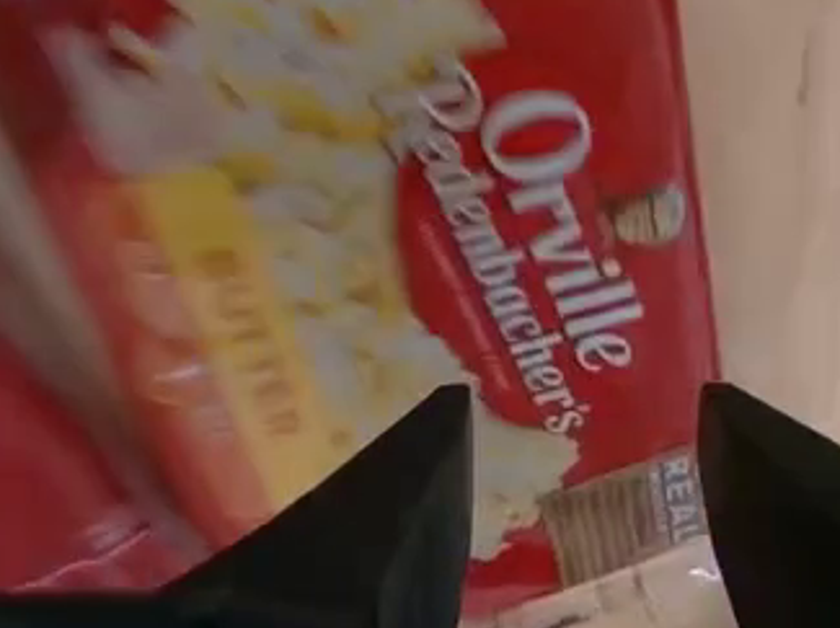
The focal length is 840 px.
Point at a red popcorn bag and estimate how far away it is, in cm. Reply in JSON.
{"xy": [311, 9], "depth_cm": 12.3}
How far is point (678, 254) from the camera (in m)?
0.157
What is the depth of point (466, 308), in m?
0.147
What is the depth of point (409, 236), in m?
0.139
